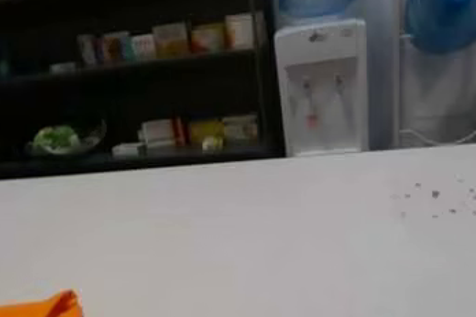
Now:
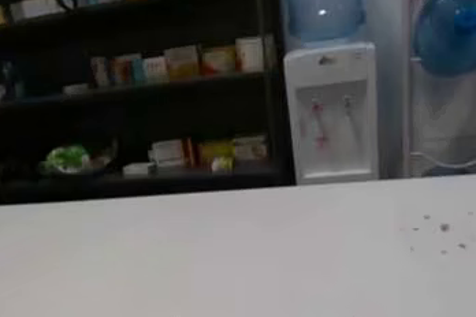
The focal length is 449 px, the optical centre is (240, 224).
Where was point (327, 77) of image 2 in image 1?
[317, 54]
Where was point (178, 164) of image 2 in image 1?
[168, 144]
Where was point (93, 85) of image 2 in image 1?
[80, 63]
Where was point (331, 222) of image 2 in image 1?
[324, 191]
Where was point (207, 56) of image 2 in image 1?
[196, 34]
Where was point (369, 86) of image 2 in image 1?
[360, 64]
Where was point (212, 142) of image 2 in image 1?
[202, 122]
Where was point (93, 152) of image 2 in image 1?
[82, 132]
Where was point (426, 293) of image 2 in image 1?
[417, 255]
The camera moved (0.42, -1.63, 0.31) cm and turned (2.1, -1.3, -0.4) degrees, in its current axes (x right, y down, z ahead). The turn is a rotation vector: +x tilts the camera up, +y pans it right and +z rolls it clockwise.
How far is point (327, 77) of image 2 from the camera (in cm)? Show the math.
Same point in image 1: (317, 54)
Lens distortion: small
Corrected for the turn = (317, 54) rotated by (-2.1, 1.3, 0.4) degrees = (328, 72)
Disparity in y = 72 - 77 = -5 px, too small to triangulate
Depth by eye ≈ 147.2 cm
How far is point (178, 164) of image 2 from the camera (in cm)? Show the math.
Same point in image 1: (168, 144)
Lens distortion: small
Corrected for the turn = (168, 144) rotated by (-2.1, 1.3, 0.4) degrees = (179, 161)
Disparity in y = 161 - 164 = -3 px, too small to triangulate
Depth by eye ≈ 201.6 cm
